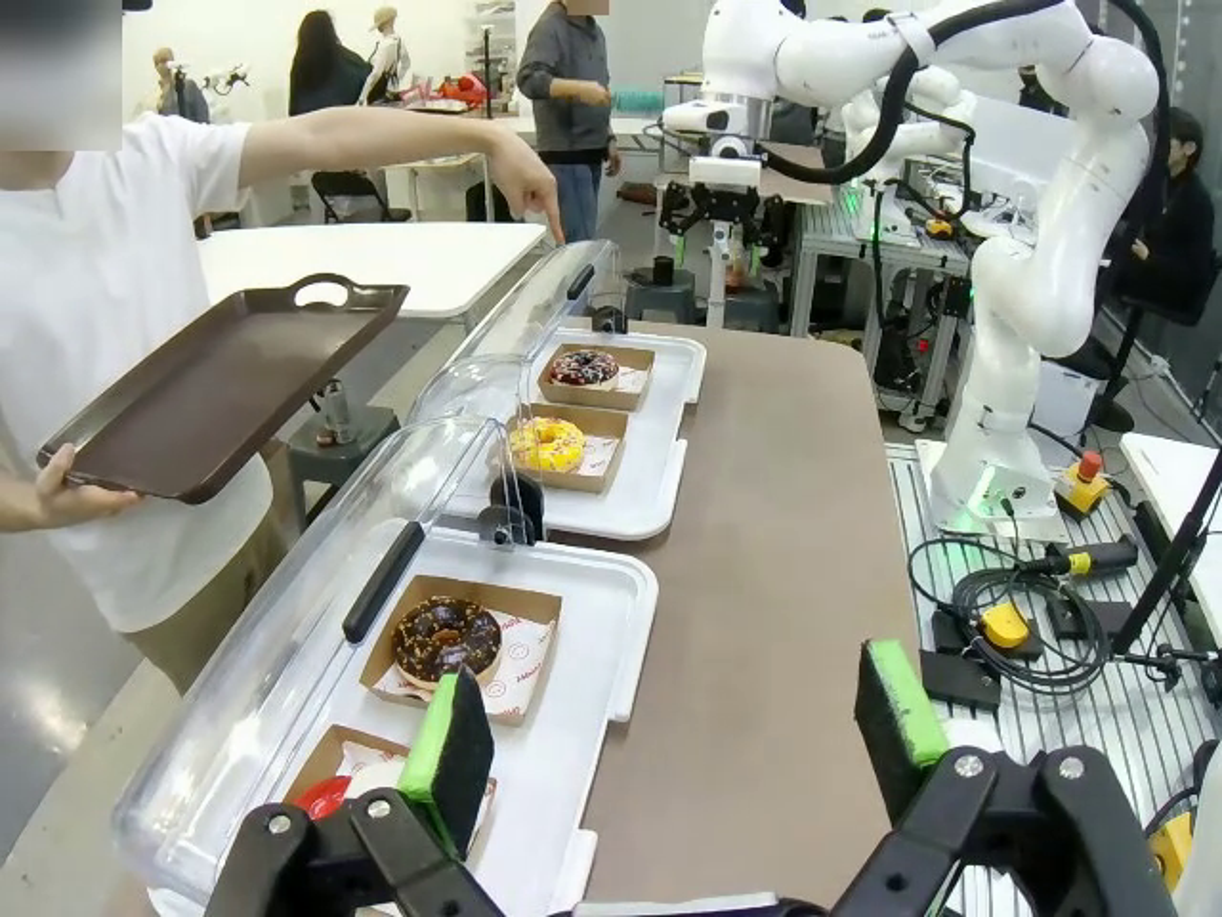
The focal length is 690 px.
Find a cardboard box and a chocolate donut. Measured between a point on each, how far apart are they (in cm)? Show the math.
Cardboard box: pixel (631, 358), depth ≈ 99.8 cm
Chocolate donut: pixel (583, 367), depth ≈ 94.1 cm
Gap across the image ≈ 7.1 cm
Depth gap = 99.8 - 94.1 = 5.7 cm
Distance = √(gap across the image² + depth gap²) = √(7.1² + 5.7²) = 9.1 cm
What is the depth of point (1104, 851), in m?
0.072
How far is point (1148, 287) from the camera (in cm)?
200.8
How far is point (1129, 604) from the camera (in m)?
0.772
